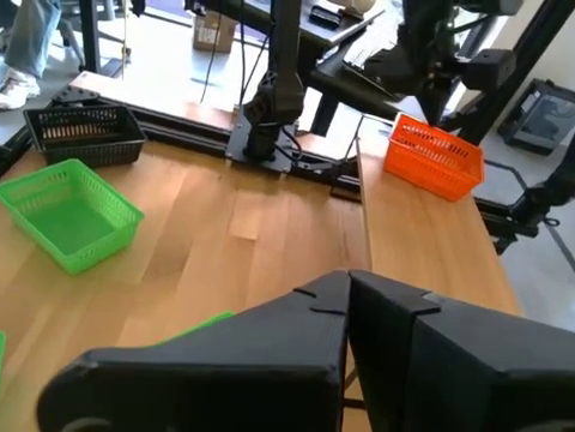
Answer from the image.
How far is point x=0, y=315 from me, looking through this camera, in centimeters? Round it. 46cm.
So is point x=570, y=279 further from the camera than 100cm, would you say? Yes.
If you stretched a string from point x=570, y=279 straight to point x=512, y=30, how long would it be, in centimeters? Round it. 148cm.
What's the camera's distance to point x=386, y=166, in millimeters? 598mm.
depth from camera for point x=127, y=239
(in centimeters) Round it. 56cm.
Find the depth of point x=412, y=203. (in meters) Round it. 0.56m.
